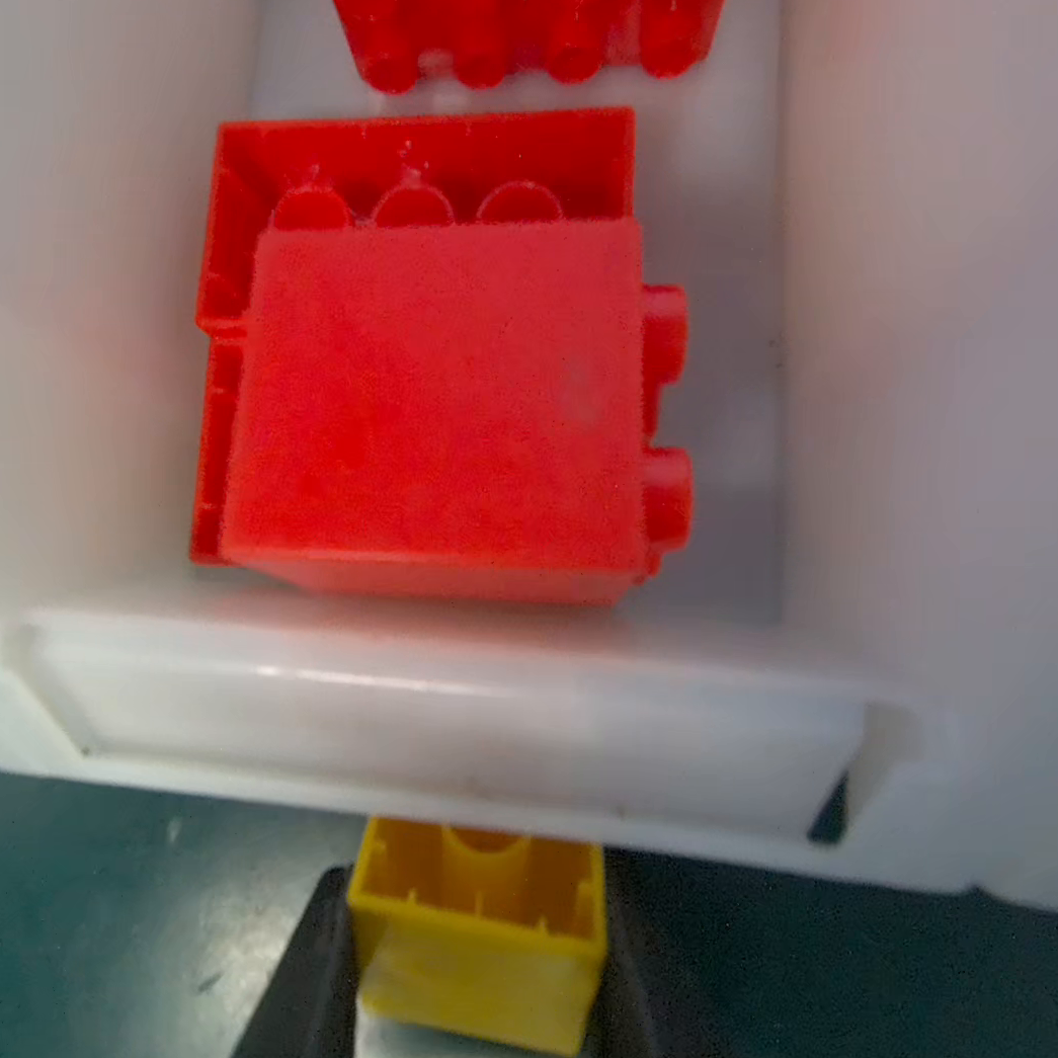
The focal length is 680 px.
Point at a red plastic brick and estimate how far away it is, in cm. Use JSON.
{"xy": [485, 11], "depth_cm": 10.9}
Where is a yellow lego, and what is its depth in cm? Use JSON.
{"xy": [478, 909], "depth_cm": 8.2}
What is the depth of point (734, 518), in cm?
11.0
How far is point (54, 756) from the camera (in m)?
0.086
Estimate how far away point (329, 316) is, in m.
0.067
